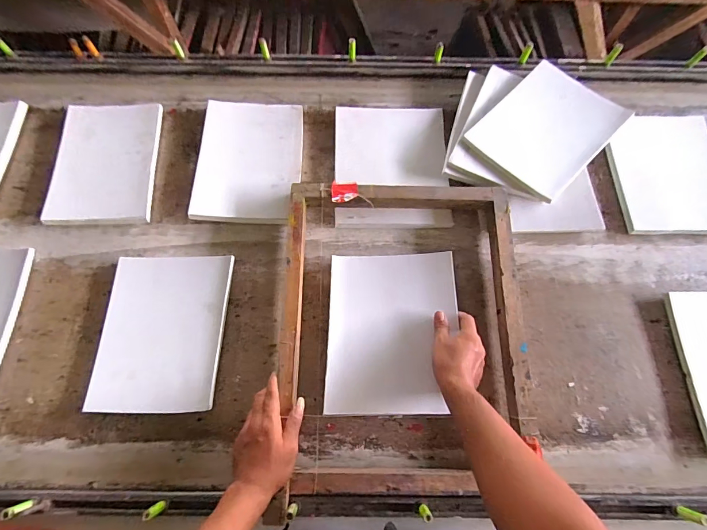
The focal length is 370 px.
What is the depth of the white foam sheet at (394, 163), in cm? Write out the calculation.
Edges: (393, 108), (393, 228)
Physical size: about 24.1 cm
Apparent size = 228 - 108 = 120 px
Distance from the camera = focal length * physical size / apparent size = 370 * 24.1 / 120 = 74.3 cm
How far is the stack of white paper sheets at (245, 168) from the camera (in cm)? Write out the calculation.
Edges: (245, 103), (245, 222)
Physical size: about 24.1 cm
Apparent size = 222 - 103 = 119 px
Distance from the camera = focal length * physical size / apparent size = 370 * 24.1 / 119 = 74.9 cm
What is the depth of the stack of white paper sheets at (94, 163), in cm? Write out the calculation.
Edges: (40, 220), (161, 106)
Physical size: about 33.2 cm
Apparent size = sqrt((161 - 40)^2 + (220 - 106)^2) = 166 px
Distance from the camera = focal length * physical size / apparent size = 370 * 33.2 / 166 = 74.0 cm
